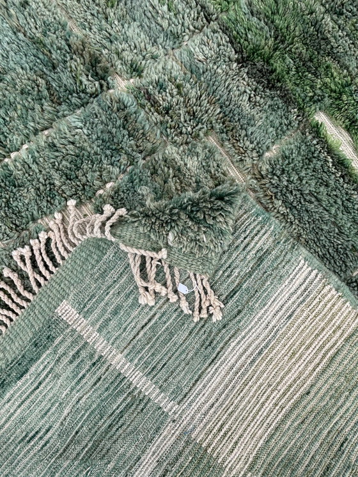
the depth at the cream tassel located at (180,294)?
About 45.5 in.
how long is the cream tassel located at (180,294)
About 4.1 in.
